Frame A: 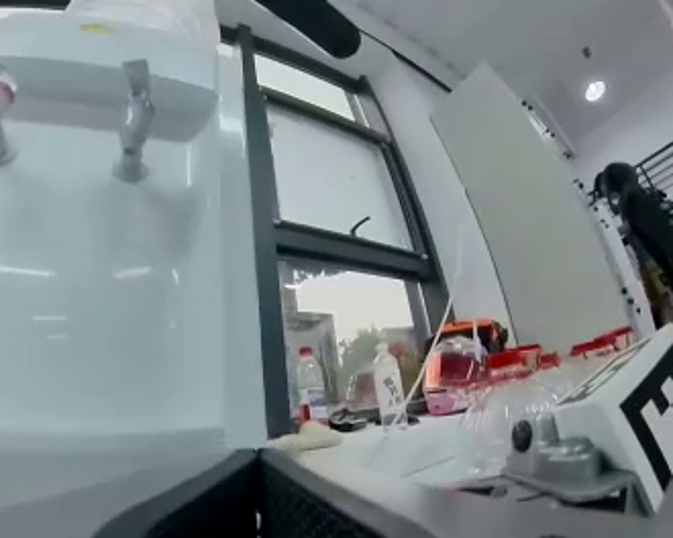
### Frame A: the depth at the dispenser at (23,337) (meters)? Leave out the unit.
0.11

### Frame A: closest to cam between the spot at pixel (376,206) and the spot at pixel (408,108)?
spot at pixel (376,206)

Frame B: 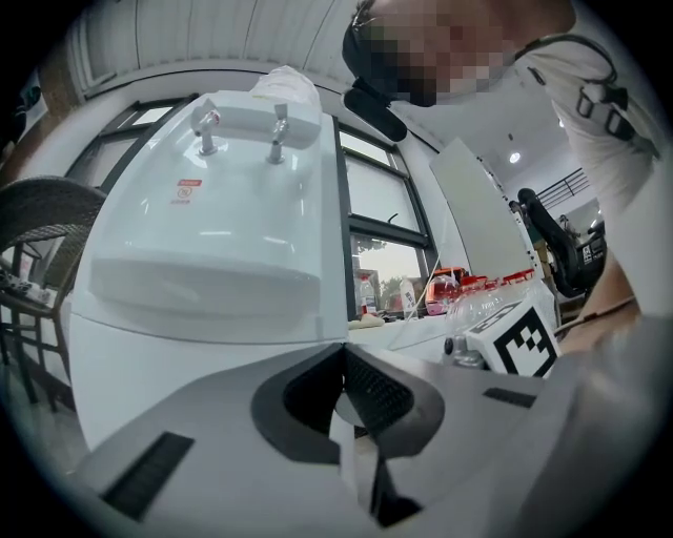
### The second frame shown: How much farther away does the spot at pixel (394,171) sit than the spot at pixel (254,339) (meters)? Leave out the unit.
1.38

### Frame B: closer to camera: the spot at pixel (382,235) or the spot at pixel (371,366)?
spot at pixel (371,366)

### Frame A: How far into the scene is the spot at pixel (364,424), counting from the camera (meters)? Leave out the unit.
0.86

